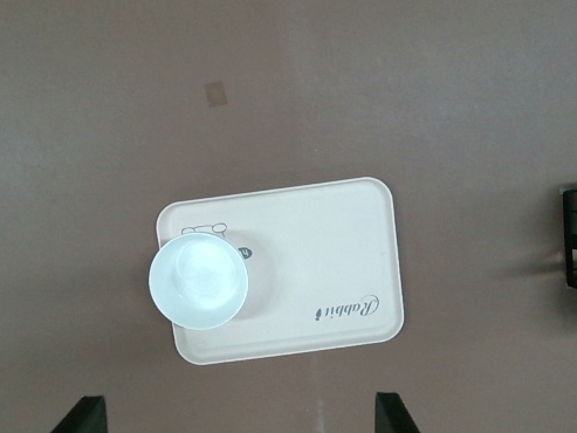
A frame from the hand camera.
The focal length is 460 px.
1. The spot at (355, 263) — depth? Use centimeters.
59.8
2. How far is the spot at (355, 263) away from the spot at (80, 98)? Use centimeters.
41.1
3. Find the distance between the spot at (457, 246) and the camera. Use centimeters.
60.3
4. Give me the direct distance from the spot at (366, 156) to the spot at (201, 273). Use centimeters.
25.9
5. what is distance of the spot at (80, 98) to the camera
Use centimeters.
56.7
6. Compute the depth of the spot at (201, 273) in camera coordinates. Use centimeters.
57.6
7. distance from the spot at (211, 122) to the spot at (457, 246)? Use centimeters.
35.8
